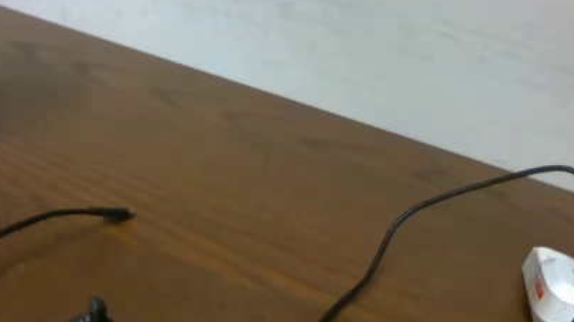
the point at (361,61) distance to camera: 0.59 meters
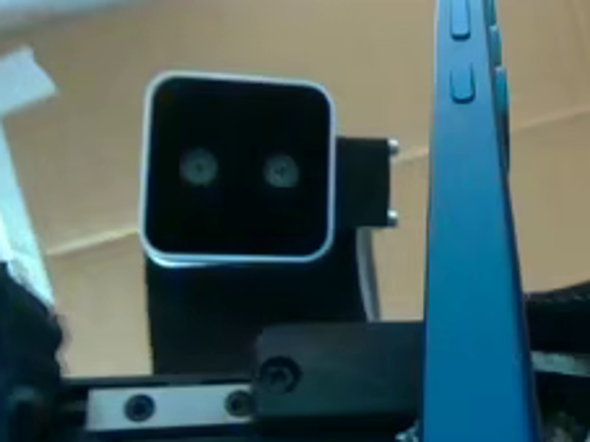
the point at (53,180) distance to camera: 0.83 meters
